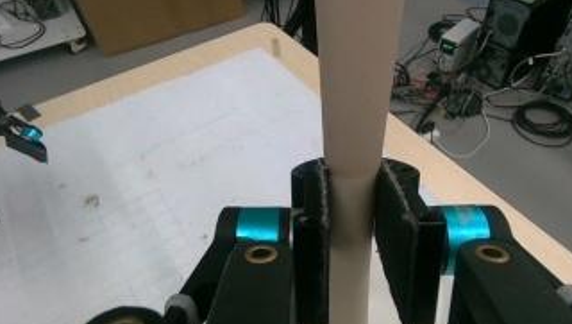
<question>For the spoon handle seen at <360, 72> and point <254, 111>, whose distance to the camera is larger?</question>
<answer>point <254, 111></answer>
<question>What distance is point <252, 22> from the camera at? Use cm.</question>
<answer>~210.8 cm</answer>
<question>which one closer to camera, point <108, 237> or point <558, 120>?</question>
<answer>point <108, 237></answer>
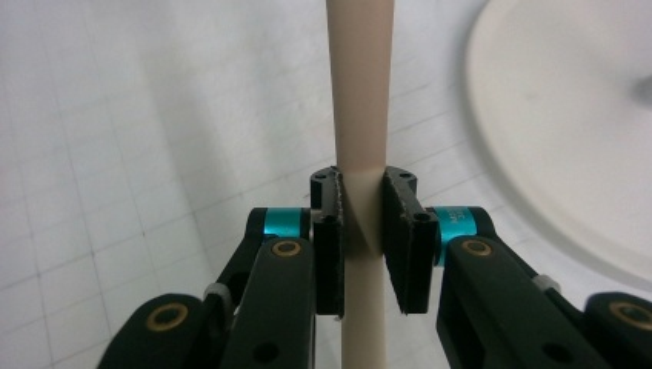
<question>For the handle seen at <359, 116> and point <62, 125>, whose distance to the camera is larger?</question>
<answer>point <62, 125></answer>
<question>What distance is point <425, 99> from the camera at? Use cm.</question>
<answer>~18.9 cm</answer>
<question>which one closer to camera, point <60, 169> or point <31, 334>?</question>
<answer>point <31, 334></answer>
